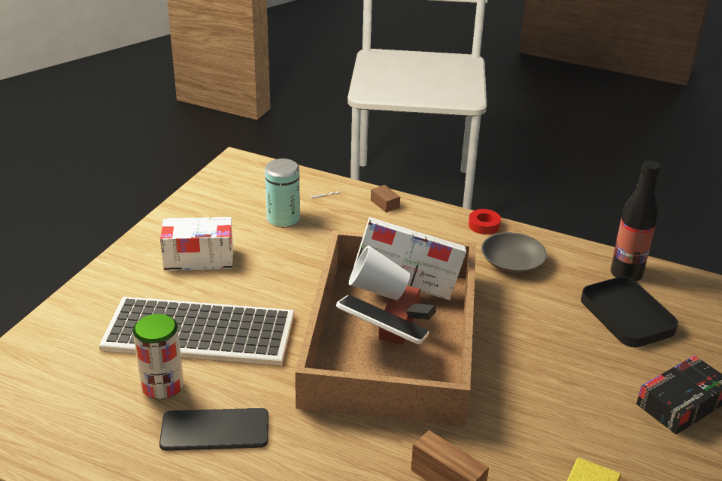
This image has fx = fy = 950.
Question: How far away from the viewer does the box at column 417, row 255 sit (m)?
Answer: The box at column 417, row 255 sits about 1.63 m away.

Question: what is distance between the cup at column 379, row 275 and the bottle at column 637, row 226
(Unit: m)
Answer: ~0.48 m

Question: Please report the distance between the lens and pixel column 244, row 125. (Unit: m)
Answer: Looks like 3.80 m.

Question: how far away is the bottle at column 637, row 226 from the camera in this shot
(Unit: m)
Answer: About 1.67 m from the camera.

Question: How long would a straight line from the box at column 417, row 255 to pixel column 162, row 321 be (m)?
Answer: I'd say 0.45 m.

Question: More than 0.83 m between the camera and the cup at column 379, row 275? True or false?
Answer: true

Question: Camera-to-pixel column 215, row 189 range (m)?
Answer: Its depth is about 1.97 m.

